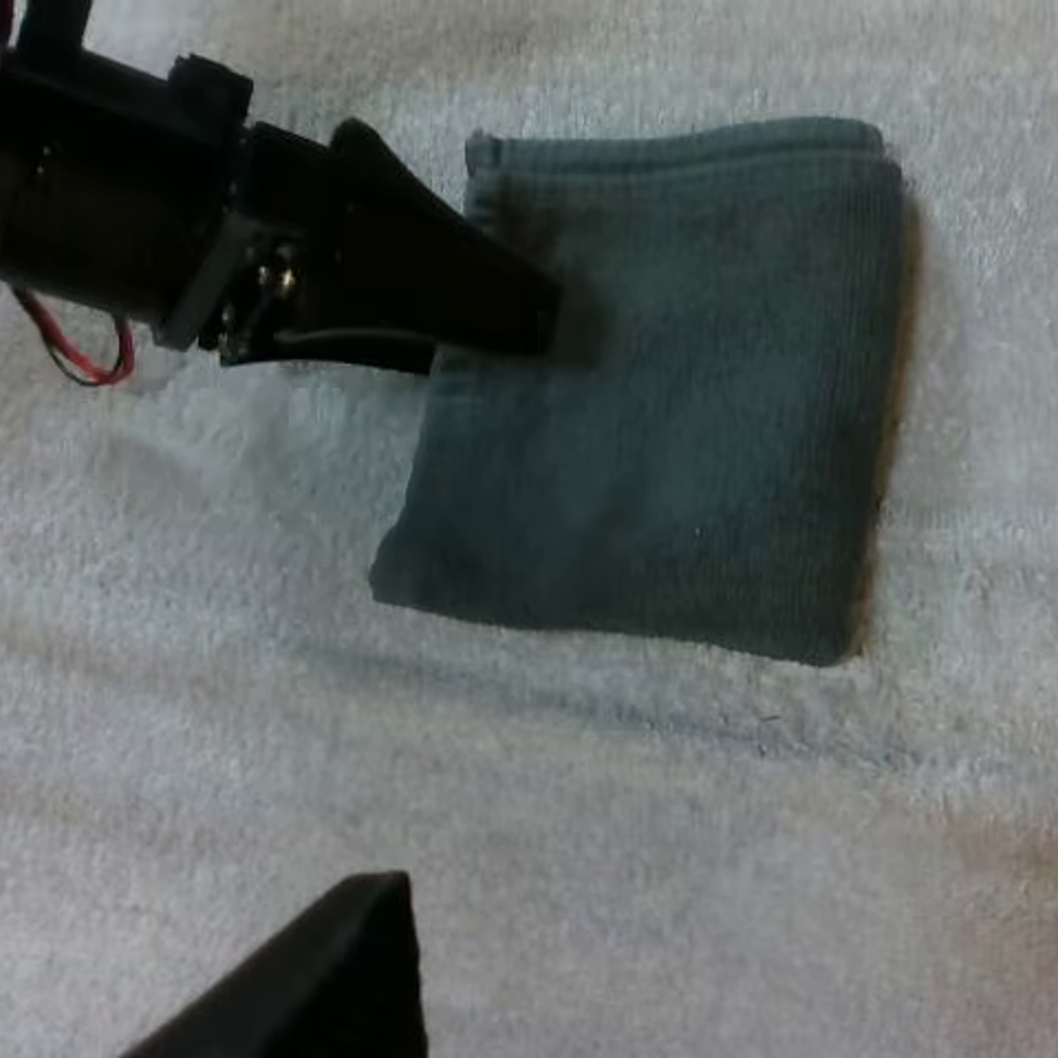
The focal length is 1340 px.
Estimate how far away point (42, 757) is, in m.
0.450
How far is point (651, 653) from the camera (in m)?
0.402
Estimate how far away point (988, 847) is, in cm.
36.7
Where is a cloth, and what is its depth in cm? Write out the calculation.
Pixel: (660, 479)
Endpoints: (609, 629), (682, 138)
Size in the image = sqrt((682 - 609)^2 + (629 - 138)^2) = 496 px
Real size: about 15.5 cm
Depth = focal length * real size / size in the image = 1340 * 15.5 / 496 = 41.9 cm
